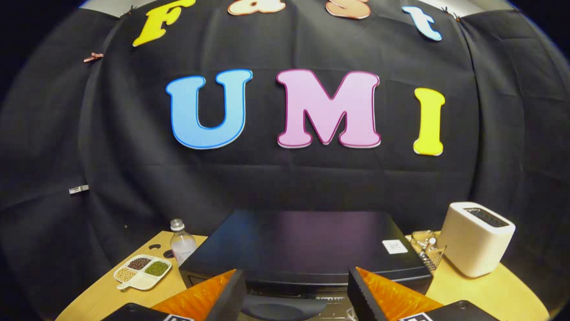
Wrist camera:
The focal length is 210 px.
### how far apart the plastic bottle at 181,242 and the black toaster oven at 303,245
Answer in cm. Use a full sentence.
The vector from the plastic bottle at 181,242 to the black toaster oven at 303,245 has a length of 25.6 cm.

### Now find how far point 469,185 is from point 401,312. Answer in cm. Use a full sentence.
Between point 401,312 and point 469,185, the distance is 102.7 cm.

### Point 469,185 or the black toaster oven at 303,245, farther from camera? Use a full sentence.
Of point 469,185 and the black toaster oven at 303,245, the one sitting further away is point 469,185.

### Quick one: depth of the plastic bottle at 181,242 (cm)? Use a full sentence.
In this image, the depth of the plastic bottle at 181,242 is roughly 36.1 cm.

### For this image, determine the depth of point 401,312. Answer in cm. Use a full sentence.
From where the picture was taken, point 401,312 is about 6.2 cm away.

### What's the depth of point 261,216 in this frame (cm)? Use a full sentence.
From the lens, point 261,216 is about 37.5 cm away.

